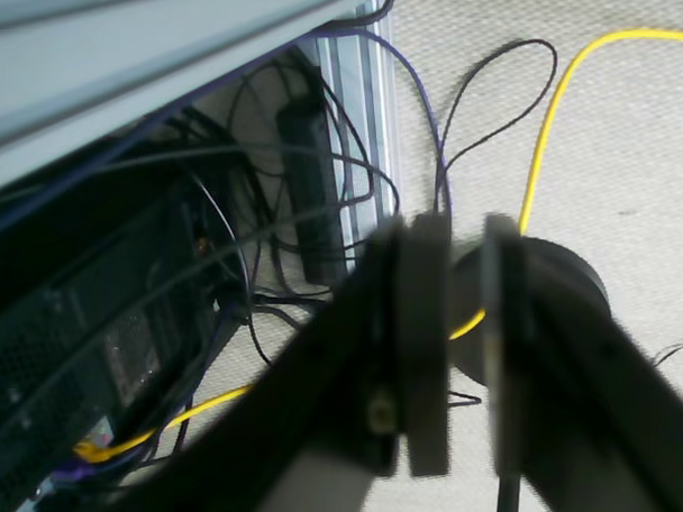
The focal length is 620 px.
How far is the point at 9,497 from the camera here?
49.3cm

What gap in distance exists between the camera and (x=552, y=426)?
8.0cm

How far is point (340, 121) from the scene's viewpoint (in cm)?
65.0

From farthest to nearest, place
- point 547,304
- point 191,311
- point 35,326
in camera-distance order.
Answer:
point 191,311 > point 35,326 > point 547,304

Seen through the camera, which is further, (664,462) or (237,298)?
(237,298)

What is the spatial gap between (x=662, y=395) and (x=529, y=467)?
3.1 cm

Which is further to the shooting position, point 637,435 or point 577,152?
point 577,152

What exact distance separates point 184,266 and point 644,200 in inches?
19.48

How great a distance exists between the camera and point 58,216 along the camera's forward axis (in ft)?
1.958

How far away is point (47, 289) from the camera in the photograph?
0.511 meters

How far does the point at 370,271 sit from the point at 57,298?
1.559 feet

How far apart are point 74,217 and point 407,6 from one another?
35.8 cm

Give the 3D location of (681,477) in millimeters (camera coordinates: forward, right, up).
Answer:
(55, 33, -22)

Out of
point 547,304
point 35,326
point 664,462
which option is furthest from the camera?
point 35,326

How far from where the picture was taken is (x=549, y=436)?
0.081 meters

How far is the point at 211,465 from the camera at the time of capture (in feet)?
0.220

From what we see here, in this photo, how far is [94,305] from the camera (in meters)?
0.564

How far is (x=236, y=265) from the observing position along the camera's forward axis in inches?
29.50

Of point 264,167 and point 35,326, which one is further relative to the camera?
point 264,167

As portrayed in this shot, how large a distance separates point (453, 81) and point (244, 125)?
0.764 ft

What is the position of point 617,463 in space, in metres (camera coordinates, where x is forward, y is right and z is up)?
(0.061, 0.030, -0.022)

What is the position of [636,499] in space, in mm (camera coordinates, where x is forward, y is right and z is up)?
(57, 30, -25)

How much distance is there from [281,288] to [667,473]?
73.1 centimetres
